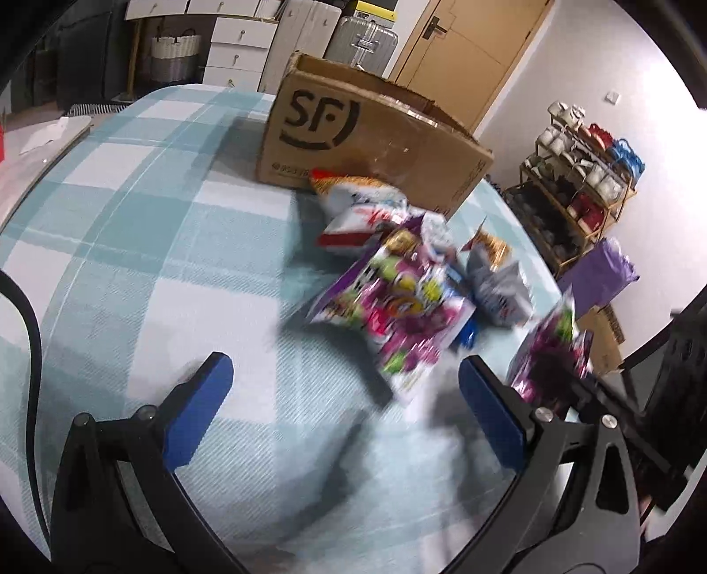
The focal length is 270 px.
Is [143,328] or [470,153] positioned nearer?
[143,328]

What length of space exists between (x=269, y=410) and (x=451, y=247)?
0.221 metres

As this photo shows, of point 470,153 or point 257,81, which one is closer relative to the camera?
point 470,153

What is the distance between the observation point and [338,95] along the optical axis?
0.610 feet

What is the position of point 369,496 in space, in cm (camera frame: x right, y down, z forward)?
(1.3, 12.6, 11.8)

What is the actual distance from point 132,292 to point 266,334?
0.097 m

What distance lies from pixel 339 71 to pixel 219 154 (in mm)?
195

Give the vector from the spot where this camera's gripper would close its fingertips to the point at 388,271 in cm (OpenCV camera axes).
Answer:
(2.4, -3.9, 2.6)

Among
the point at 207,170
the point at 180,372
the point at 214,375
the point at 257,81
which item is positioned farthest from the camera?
the point at 257,81

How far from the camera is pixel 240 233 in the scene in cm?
20.3

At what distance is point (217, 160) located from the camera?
0.250 meters

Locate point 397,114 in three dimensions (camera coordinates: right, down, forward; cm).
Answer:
(4.3, -14.1, 20.2)

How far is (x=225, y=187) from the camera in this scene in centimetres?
22.8

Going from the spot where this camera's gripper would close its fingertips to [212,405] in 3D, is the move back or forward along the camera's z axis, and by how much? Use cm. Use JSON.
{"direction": "back", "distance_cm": 3.9}

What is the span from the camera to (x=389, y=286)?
15.6cm

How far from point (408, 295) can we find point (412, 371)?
0.051 m

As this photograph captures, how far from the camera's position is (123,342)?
0.116 metres

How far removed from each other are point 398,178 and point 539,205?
6.423ft

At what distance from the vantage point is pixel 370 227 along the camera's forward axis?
182 mm

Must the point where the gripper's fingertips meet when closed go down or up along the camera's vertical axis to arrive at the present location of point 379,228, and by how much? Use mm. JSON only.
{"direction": "up", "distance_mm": 68}

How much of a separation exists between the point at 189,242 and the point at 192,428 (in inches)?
5.80

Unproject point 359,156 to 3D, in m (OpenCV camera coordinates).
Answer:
(0.011, -0.112, 0.234)

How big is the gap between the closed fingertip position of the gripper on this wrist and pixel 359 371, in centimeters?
4.7

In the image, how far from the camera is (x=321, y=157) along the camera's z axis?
232 mm

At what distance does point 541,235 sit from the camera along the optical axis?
1497 millimetres

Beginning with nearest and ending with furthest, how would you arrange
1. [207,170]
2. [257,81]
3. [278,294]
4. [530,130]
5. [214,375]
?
[214,375]
[278,294]
[207,170]
[257,81]
[530,130]

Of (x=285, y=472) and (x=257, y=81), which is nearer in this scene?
(x=285, y=472)
